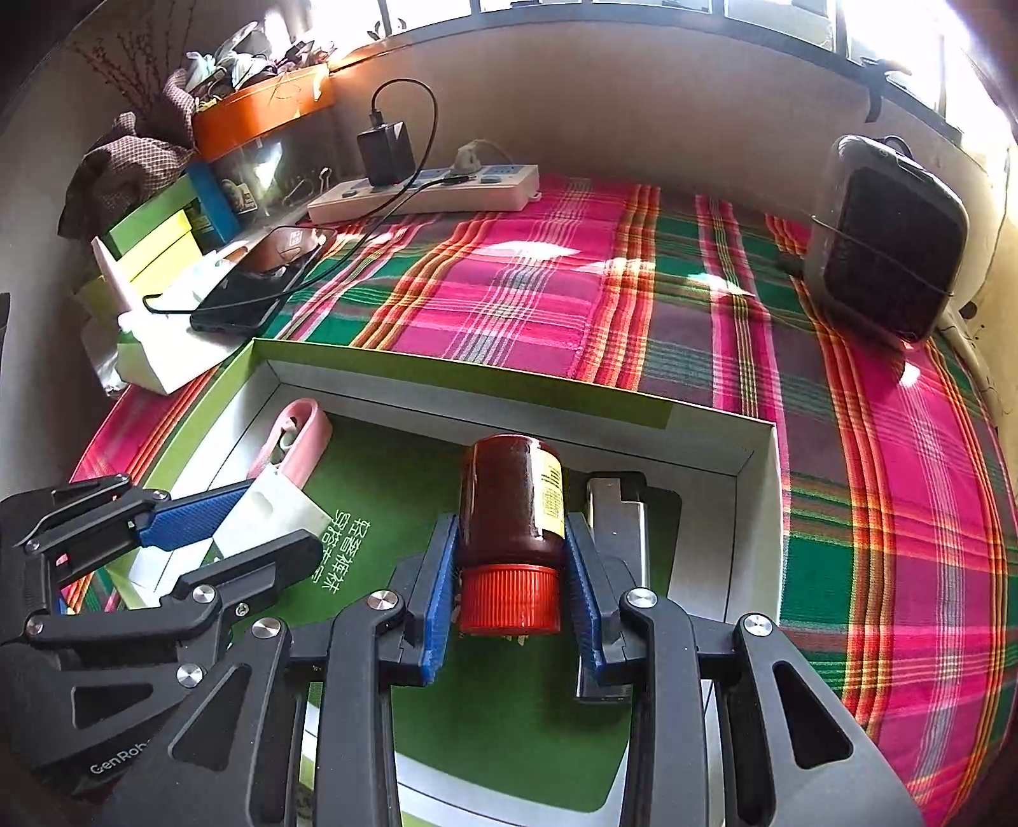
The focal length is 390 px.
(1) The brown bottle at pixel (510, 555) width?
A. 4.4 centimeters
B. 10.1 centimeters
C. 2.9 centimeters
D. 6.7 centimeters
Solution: C.
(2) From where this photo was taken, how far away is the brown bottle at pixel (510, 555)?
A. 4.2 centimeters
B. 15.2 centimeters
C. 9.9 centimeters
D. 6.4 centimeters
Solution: C.
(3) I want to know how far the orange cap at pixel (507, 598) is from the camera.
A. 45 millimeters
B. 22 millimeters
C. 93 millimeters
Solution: C.
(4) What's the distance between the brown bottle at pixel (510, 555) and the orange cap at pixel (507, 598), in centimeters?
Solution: 1.2 centimeters
